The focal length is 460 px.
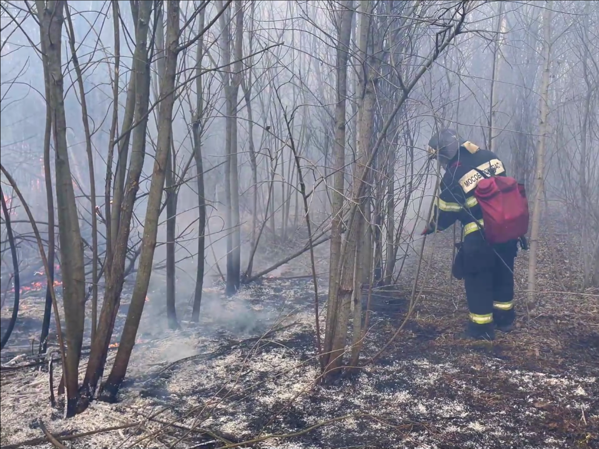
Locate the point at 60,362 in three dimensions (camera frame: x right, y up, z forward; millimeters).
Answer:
(-2063, -1195, 3973)

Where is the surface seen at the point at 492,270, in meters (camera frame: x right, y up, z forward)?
(1.81, -0.44, 4.33)

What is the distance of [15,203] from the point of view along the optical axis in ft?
50.9

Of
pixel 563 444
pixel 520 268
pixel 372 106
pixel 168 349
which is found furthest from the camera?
pixel 520 268

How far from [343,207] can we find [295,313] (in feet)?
7.51

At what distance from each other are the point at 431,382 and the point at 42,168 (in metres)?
15.6

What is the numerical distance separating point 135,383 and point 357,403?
5.65 ft

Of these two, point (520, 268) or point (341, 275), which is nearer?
point (341, 275)

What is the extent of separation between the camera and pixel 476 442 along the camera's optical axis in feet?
9.13

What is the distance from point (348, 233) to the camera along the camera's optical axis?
3381mm

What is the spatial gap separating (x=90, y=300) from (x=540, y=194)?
19.6 ft

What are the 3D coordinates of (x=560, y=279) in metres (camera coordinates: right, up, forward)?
(3.08, -0.65, 5.43)

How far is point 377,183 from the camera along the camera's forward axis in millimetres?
3459

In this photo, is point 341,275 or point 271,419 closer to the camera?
point 271,419

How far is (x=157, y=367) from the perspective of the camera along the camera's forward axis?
3928mm

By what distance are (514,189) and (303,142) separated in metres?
4.82

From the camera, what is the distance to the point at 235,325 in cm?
502

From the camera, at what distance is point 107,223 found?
332 centimetres

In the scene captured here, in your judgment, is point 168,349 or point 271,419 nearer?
point 271,419

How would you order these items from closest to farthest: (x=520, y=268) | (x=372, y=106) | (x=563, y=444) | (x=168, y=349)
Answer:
(x=563, y=444) → (x=372, y=106) → (x=168, y=349) → (x=520, y=268)

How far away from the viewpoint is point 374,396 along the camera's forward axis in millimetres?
3367

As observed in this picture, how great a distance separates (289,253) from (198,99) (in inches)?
177

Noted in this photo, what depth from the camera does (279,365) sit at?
3.89 meters
